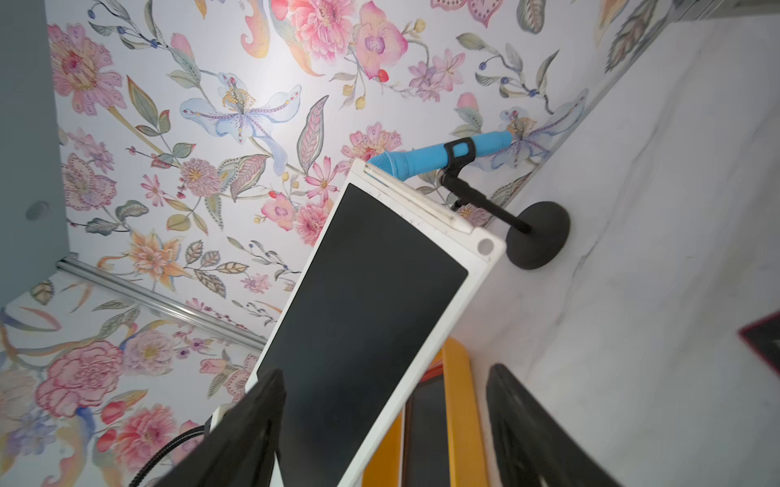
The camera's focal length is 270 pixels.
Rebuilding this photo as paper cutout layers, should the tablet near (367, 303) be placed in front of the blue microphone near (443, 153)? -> Yes.
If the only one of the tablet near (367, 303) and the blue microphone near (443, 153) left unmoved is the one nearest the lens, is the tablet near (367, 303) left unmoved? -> Yes.
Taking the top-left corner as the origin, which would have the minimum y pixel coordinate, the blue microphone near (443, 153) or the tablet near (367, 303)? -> The blue microphone.
